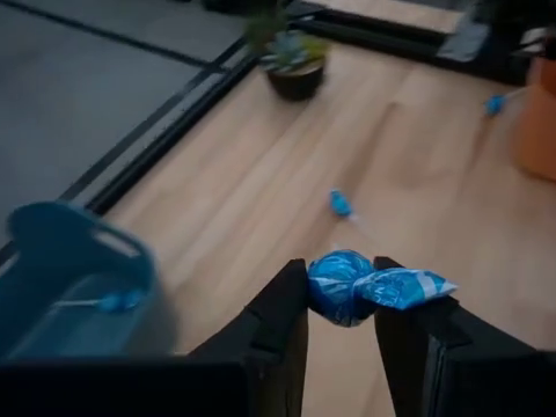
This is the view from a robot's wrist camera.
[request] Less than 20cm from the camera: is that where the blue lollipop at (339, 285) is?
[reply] yes
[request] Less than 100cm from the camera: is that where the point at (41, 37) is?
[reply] no
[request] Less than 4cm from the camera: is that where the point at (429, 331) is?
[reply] no
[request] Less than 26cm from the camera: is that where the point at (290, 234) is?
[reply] no
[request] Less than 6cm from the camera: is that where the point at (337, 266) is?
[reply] no
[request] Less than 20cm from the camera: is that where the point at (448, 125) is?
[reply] no
